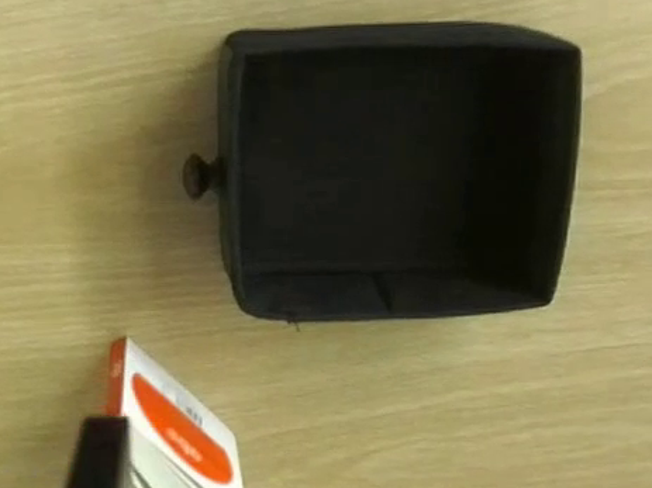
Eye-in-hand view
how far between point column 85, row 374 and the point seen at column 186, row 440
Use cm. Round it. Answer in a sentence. The real-world distance between point column 85, row 374 and the point seen at column 186, row 440 is approximately 9 cm.
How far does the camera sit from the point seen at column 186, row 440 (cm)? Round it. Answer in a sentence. From the viewpoint of this photo, the point seen at column 186, row 440 is 53 cm away.
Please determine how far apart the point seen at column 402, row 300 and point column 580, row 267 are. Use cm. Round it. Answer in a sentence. The distance of the point seen at column 402, row 300 from point column 580, row 267 is about 13 cm.
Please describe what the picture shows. A dark, open-topped drawer-like container with a round knob lies on a light wood-grain surface, with a white and orange package partly visible at the lower left.
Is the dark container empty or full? It is empty.
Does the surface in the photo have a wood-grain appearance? Yes, it does.
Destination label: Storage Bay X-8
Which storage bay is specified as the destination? Storage Bay X-8
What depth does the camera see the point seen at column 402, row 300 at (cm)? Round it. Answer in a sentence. Relative to the camera, the point seen at column 402, row 300 sits at a depth of 54 cm.
